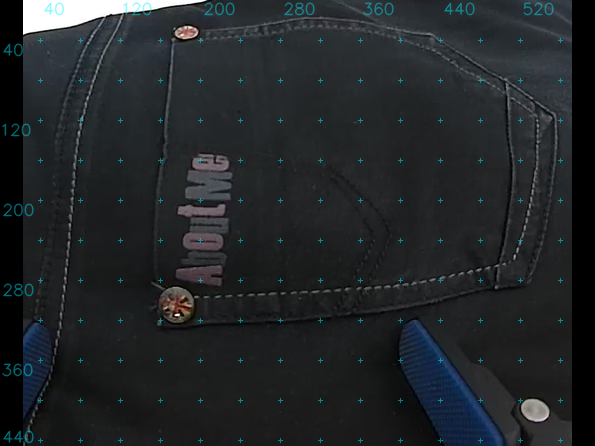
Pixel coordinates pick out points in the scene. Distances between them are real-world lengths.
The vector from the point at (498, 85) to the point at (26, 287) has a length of 17.7 cm.
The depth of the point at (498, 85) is 14.2 cm.
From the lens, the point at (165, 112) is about 14.0 cm away.
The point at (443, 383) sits 8.9 cm from the camera.
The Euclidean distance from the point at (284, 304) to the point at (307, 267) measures 1.2 cm.
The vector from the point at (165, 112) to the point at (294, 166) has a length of 4.9 cm.
